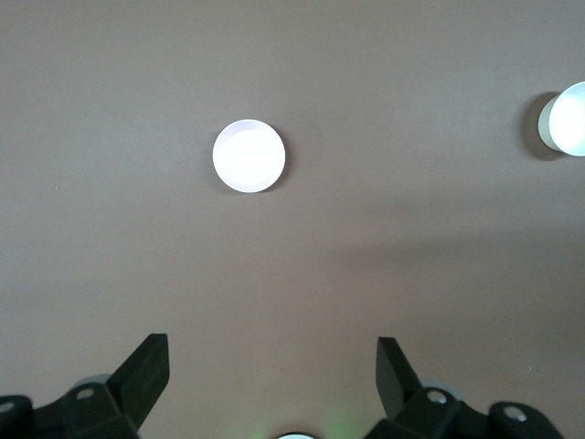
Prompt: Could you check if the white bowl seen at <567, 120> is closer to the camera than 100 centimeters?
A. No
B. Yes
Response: B

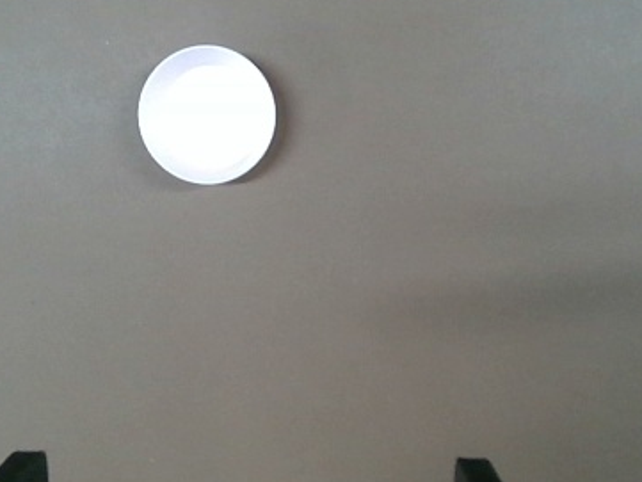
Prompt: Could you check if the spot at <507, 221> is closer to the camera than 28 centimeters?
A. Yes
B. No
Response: B

